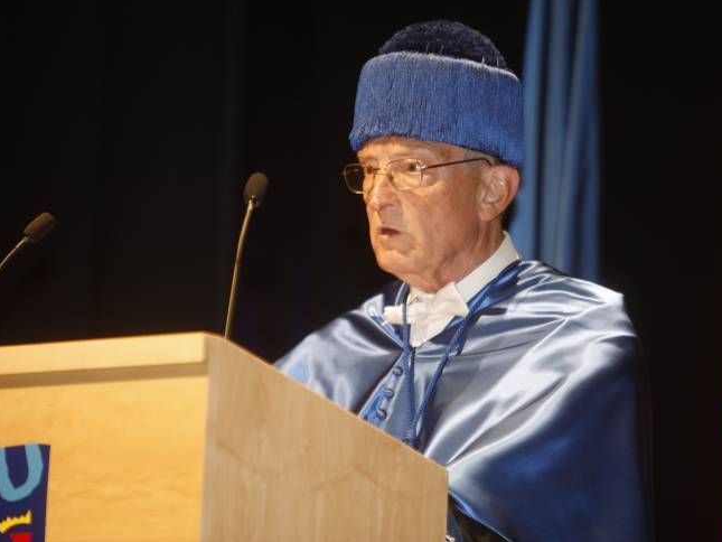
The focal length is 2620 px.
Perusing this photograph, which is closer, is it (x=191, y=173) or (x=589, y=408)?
(x=589, y=408)

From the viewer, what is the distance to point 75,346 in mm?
4019

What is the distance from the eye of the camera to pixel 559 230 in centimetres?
819

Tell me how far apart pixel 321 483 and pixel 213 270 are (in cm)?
501

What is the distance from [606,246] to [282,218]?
147 centimetres

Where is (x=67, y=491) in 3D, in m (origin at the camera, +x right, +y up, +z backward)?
(-0.45, -0.34, -4.04)

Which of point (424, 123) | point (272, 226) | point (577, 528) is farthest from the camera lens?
point (272, 226)

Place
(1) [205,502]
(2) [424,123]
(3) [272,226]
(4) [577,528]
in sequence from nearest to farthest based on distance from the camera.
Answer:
(1) [205,502] < (4) [577,528] < (2) [424,123] < (3) [272,226]

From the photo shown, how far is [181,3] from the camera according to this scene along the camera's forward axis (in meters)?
9.52

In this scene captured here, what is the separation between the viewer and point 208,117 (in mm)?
9396

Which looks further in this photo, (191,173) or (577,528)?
(191,173)

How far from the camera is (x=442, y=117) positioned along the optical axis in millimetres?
7074

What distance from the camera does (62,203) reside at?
9.31m

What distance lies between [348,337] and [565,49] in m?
1.32

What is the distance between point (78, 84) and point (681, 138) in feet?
7.80

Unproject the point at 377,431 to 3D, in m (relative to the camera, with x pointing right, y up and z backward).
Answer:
(0.03, -0.28, -4.60)

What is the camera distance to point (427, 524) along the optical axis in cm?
493

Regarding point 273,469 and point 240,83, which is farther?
point 240,83

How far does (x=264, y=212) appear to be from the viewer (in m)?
9.29

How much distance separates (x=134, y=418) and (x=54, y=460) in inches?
8.3

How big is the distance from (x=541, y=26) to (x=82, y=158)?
6.01 ft

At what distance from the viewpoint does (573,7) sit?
8353mm

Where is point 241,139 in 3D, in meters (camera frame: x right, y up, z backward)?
(-0.42, 0.47, -9.27)
